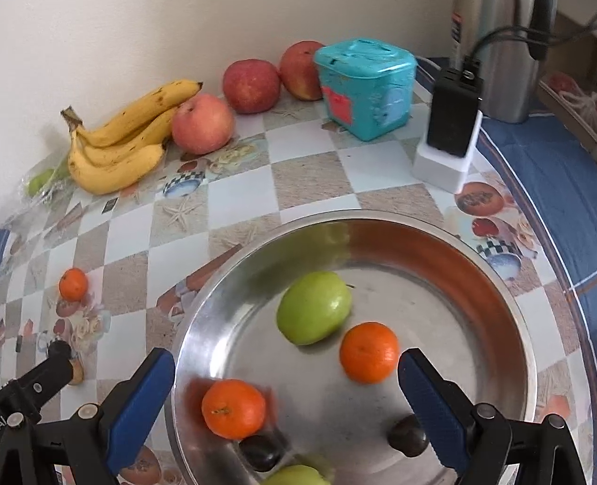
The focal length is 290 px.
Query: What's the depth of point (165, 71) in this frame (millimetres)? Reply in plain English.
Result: The depth of point (165, 71) is 331 millimetres.
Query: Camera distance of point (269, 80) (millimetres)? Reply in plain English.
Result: Measured from the camera, point (269, 80) is 300 millimetres away.
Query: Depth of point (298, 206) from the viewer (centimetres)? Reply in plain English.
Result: Point (298, 206) lies at roughly 24.1 centimetres from the camera.
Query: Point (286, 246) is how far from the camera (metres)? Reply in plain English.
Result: Point (286, 246) has a depth from the camera of 0.194 metres.
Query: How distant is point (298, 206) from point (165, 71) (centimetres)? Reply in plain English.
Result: Between point (165, 71) and point (298, 206), the distance is 30.3 centimetres.
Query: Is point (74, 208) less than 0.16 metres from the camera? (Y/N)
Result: N.
